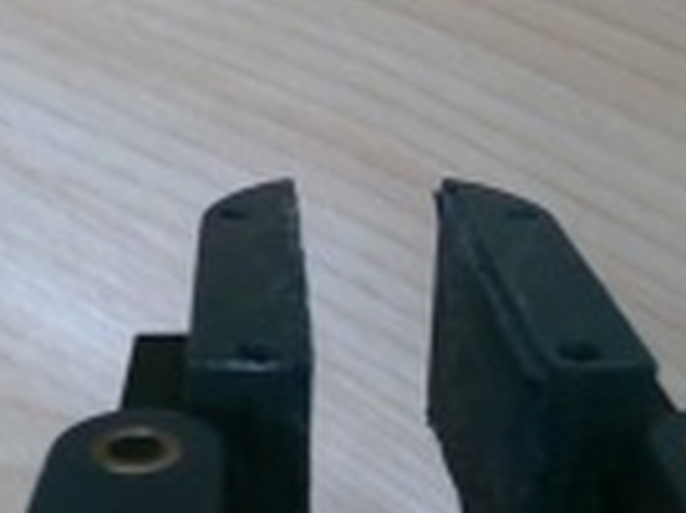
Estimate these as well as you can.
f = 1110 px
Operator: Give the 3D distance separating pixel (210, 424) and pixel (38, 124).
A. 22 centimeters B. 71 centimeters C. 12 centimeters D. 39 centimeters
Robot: C. 12 centimeters
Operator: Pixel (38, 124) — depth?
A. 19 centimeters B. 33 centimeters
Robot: A. 19 centimeters
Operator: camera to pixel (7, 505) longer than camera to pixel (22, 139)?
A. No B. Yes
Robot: A. No
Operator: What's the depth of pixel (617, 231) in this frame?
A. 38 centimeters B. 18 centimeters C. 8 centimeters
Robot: B. 18 centimeters
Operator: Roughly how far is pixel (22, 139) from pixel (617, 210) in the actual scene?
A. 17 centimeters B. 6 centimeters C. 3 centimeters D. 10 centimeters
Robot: D. 10 centimeters
